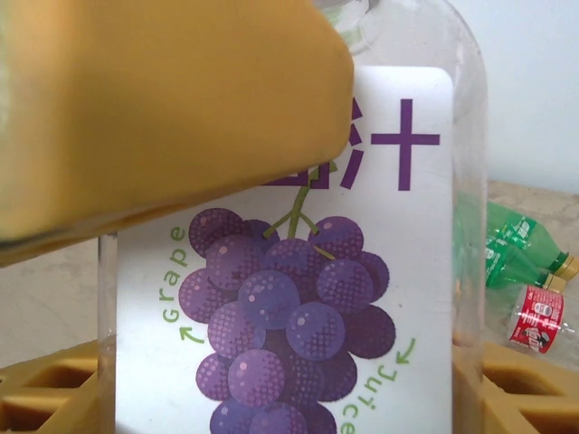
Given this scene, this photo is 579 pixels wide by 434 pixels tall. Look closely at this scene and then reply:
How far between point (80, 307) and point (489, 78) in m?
0.662

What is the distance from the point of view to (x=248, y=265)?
0.184 ft

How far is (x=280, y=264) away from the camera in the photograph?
5.6 cm

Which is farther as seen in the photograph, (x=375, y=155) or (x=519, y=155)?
(x=519, y=155)

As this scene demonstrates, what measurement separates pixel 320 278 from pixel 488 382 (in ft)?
0.123

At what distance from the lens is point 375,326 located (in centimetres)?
5.5

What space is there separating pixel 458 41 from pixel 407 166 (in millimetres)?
22

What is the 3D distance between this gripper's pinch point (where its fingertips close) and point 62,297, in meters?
0.516

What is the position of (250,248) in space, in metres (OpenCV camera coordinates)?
(-0.006, 0.005, 0.056)

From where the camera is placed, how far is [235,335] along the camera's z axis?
0.055 metres

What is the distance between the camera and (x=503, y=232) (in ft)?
1.419

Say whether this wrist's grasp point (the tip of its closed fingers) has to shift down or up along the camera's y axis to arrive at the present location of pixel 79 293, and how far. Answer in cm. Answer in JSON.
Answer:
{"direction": "down", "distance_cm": 7.7}

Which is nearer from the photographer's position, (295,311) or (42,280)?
(295,311)

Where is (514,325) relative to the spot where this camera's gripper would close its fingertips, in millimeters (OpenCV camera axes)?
(222, 74, 253)

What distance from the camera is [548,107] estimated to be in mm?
501

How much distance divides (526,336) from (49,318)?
0.564 m

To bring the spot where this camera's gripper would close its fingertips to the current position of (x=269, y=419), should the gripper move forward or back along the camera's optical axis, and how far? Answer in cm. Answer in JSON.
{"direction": "back", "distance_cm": 4.0}

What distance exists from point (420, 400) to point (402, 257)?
0.078 feet

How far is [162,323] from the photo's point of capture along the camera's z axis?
0.056 m

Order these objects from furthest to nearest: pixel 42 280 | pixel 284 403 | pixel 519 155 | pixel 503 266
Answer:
1. pixel 519 155
2. pixel 42 280
3. pixel 503 266
4. pixel 284 403

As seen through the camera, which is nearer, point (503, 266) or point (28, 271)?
point (503, 266)

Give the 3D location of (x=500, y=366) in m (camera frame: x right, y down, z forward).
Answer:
(0.039, 0.027, 0.064)

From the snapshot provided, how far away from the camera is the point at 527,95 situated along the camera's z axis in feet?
1.658

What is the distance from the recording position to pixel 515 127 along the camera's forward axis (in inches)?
21.19

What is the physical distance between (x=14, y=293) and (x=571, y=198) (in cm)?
83.5

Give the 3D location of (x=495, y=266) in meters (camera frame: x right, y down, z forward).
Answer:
(0.231, 0.057, 0.392)

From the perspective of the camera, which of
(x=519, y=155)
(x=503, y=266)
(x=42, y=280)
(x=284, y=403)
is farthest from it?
(x=519, y=155)
